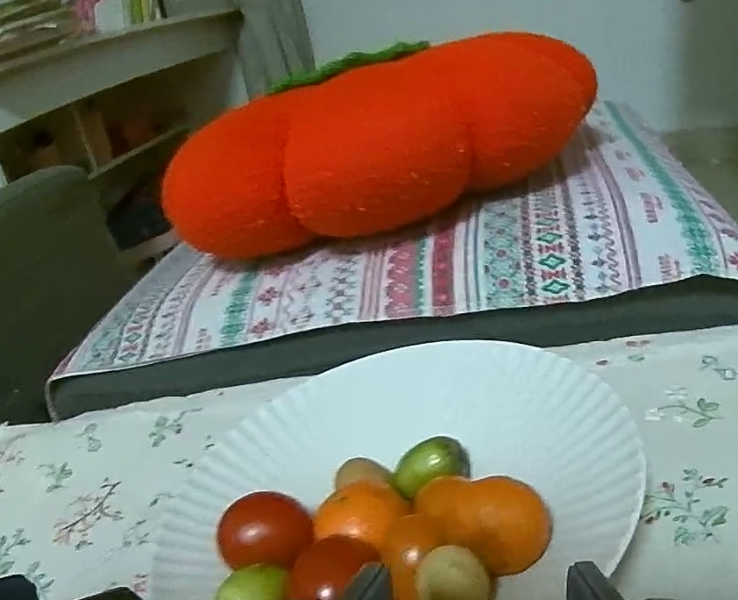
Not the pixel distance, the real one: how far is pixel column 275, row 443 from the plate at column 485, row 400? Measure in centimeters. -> About 10.8 cm.
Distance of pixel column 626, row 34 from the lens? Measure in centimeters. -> About 158.3 cm.
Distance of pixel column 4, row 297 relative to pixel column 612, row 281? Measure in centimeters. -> About 51.5 cm.
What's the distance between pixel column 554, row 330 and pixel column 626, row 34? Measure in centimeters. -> About 152.8 cm.
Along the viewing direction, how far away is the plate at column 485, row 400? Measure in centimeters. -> About 30.8 cm.
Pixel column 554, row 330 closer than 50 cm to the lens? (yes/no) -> Yes.
